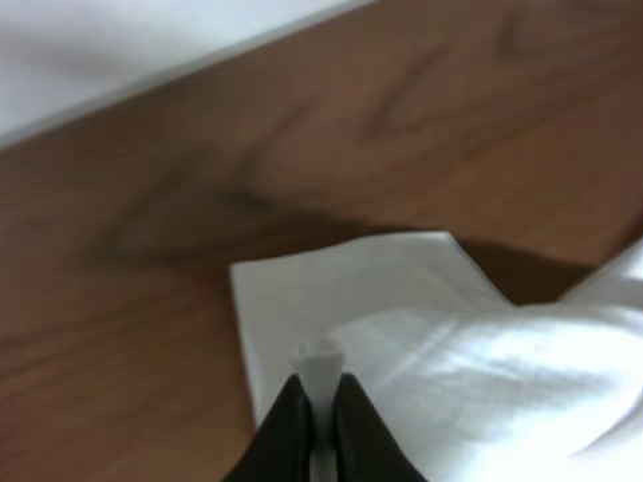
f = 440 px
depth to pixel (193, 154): 301 mm
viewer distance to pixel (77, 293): 265 mm
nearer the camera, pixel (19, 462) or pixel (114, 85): pixel (19, 462)
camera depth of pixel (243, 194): 294 mm
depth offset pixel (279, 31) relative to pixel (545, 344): 91 mm
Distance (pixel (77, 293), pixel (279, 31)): 236 mm
